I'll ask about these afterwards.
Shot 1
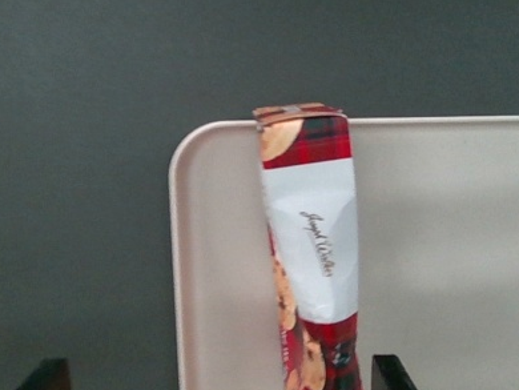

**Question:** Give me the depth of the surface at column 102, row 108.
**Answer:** around 28.5 cm

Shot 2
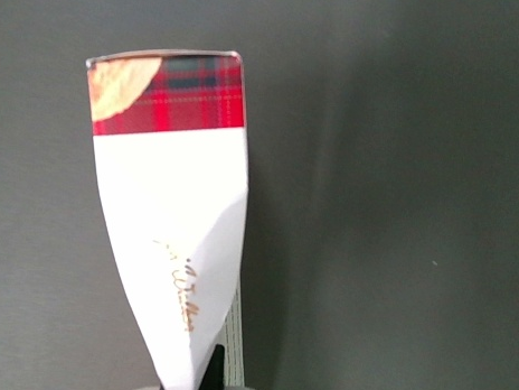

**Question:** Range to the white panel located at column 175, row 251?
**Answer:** around 11.1 cm

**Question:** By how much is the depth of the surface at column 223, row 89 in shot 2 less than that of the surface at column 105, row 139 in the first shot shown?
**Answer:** 17.3 cm

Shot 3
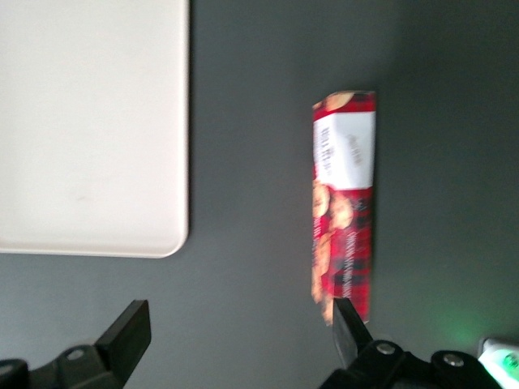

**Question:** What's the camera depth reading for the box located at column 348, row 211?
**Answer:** around 32.6 cm

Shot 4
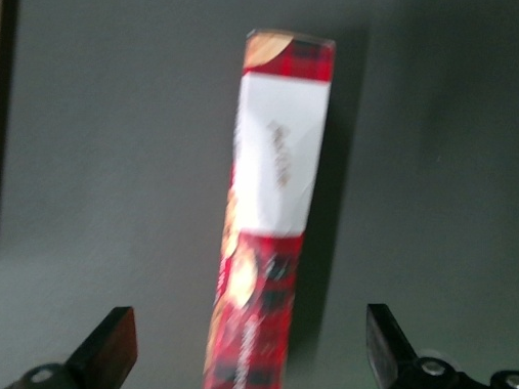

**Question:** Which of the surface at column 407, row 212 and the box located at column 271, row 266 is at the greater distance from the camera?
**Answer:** the surface at column 407, row 212

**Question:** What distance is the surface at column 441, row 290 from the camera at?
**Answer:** around 27.9 cm

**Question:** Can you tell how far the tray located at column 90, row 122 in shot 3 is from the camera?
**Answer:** around 36.5 cm

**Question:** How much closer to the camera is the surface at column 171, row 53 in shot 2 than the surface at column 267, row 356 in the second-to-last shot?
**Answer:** 29.1 cm

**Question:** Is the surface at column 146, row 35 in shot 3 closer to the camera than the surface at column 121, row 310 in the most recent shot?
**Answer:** no

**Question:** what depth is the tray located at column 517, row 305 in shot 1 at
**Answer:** around 30.6 cm

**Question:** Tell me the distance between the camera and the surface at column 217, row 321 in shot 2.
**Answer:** around 11.8 cm

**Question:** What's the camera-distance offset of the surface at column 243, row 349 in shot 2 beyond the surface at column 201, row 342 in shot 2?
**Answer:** around 9.3 cm

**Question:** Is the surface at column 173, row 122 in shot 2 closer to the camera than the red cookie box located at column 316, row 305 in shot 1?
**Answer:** yes

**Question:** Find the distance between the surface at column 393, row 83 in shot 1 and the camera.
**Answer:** around 29.5 cm

